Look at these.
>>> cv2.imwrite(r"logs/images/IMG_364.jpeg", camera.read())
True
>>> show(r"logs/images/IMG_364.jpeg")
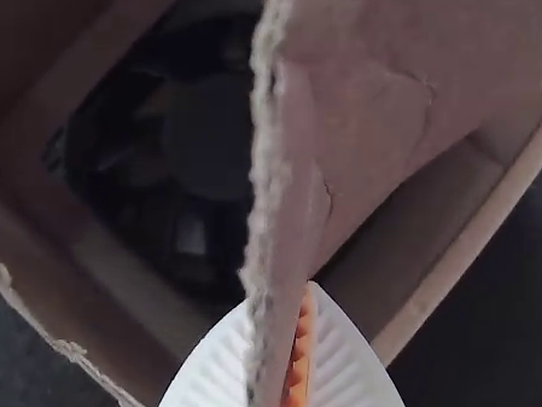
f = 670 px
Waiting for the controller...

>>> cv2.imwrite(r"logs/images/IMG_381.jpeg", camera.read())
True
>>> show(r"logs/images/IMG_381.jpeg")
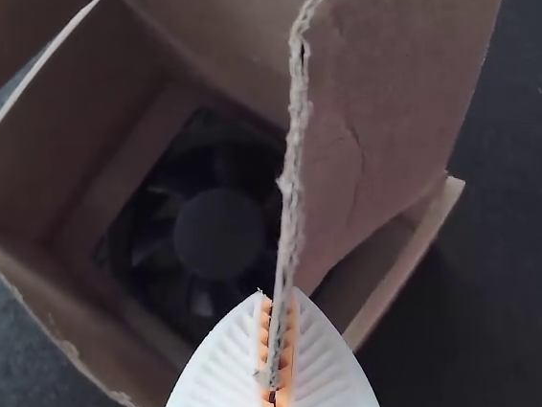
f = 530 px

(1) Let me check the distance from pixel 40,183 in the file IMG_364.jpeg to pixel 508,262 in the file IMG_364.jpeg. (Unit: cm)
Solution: Best guess: 17.1cm.
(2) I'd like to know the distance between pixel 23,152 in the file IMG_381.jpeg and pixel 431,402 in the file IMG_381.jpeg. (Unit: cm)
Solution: 22.3cm
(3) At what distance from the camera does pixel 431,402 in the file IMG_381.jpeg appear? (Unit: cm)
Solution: Looks like 21.9cm.
